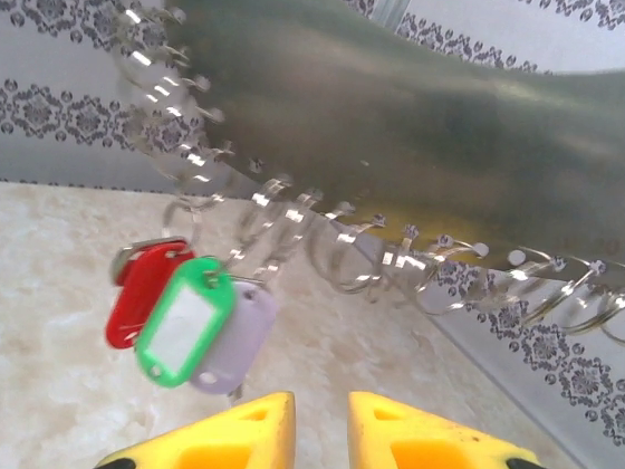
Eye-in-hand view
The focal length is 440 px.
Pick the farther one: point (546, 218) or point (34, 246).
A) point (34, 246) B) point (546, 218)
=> A
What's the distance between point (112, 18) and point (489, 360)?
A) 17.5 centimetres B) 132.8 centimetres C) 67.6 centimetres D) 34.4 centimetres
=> C
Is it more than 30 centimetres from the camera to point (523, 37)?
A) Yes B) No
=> A
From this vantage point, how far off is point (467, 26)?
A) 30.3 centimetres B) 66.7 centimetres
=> B
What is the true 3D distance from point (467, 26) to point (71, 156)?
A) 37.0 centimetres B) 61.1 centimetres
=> B
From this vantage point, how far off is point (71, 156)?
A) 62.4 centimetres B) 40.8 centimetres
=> A
